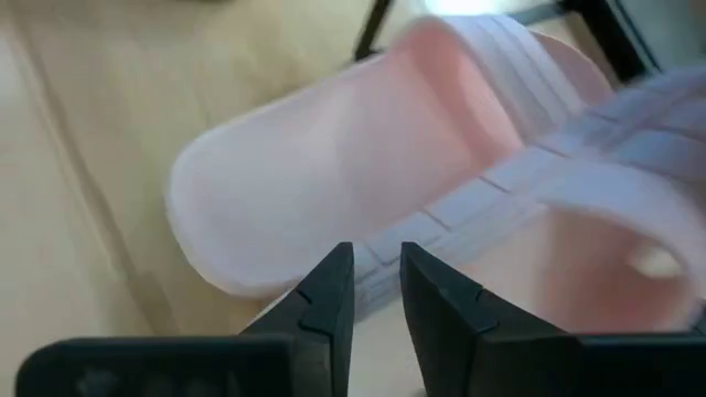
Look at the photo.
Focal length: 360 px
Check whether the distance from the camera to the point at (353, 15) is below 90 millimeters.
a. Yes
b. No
b
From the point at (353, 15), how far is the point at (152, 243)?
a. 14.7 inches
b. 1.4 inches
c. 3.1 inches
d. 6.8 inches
d
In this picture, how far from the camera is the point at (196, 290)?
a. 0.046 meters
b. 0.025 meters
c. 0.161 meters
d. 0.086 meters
c
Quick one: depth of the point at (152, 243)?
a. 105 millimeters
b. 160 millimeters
b
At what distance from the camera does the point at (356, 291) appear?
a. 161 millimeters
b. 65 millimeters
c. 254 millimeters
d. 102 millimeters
d
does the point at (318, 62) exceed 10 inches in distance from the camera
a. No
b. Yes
a
